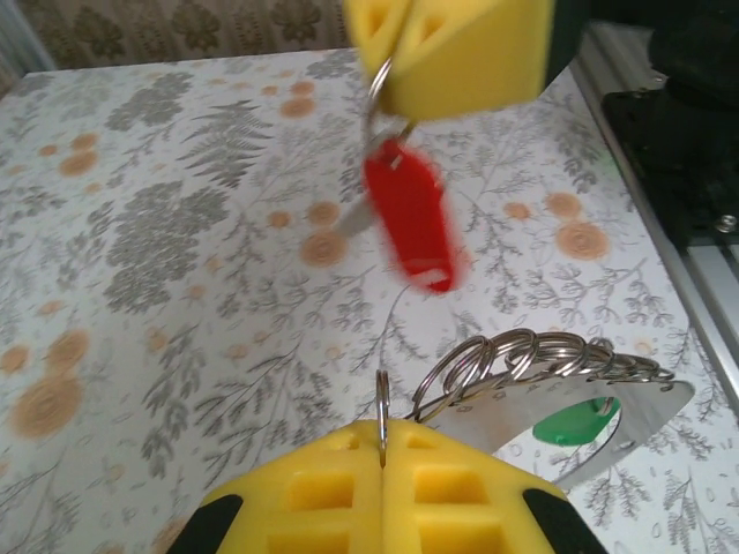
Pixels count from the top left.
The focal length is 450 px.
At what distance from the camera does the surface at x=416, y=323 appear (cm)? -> Around 31.5 centimetres.
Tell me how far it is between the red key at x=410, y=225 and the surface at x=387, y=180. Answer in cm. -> I'd say 1.4 centimetres.
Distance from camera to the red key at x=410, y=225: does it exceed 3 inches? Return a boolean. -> true
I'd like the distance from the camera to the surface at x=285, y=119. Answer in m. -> It's about 0.488 metres away.
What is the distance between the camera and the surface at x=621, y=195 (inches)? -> It's about 14.7 inches away.
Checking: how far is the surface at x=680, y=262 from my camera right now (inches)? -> Depth: 12.9 inches.
